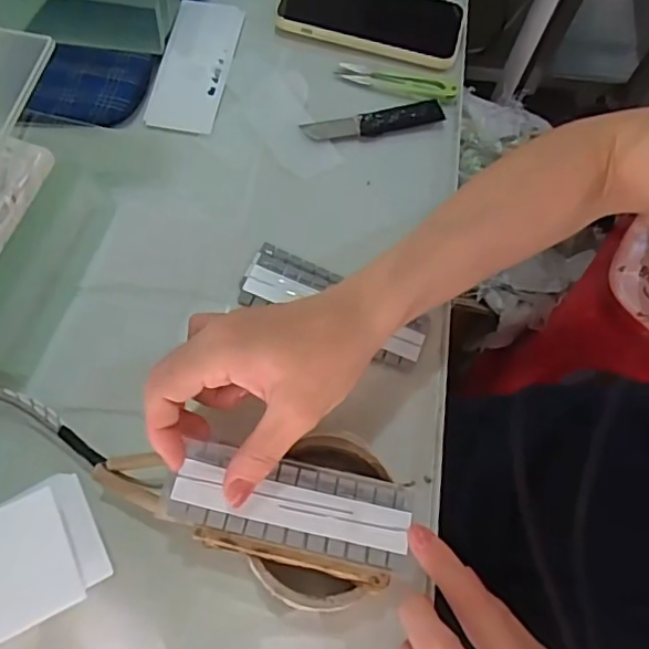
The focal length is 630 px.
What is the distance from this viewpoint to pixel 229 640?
34.2 cm

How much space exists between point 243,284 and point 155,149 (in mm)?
136

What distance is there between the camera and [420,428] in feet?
1.324

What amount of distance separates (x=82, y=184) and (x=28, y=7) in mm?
172

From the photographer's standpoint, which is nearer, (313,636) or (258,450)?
(258,450)

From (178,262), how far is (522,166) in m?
0.234

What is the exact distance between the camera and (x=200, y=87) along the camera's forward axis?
50.3cm

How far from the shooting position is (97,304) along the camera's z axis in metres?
0.412

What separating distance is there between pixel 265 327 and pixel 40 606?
0.524 ft

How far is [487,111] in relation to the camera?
106.1cm

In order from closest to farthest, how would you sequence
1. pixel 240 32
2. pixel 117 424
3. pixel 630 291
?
pixel 117 424 → pixel 240 32 → pixel 630 291

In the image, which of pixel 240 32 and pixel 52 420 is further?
pixel 240 32

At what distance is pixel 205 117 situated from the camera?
489mm

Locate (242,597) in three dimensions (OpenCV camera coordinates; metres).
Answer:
(-0.045, 0.147, 0.353)

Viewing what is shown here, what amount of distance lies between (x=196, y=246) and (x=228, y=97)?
14.6 centimetres

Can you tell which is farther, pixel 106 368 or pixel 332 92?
pixel 332 92

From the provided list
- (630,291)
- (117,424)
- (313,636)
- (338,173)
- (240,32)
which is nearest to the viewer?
(313,636)

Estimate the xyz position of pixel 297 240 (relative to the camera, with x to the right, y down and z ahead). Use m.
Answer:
(-0.020, -0.062, 0.449)

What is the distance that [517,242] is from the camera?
1.247 feet

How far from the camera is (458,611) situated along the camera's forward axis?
1.017ft

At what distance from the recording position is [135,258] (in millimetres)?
429

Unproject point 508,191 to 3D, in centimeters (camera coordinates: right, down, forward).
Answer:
(10.7, -7.8, 36.5)

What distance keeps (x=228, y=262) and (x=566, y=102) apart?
4.588 feet
